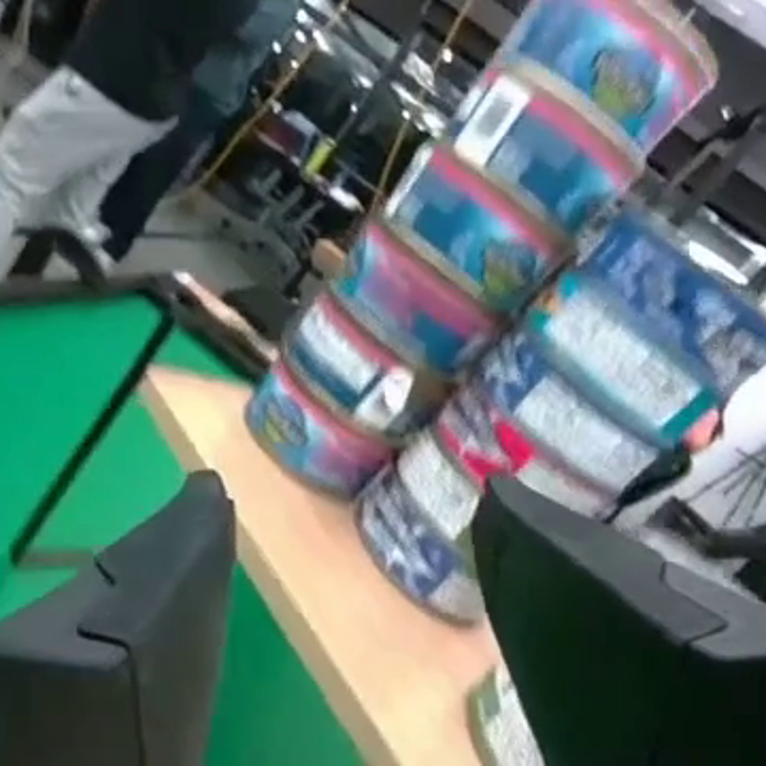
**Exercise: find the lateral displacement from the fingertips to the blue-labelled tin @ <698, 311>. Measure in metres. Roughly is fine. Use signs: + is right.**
0.14

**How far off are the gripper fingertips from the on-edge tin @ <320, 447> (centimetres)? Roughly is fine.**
23

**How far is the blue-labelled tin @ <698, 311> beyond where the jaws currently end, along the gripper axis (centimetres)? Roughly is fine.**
15

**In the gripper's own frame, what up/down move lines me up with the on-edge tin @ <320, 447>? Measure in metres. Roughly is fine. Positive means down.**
0.09

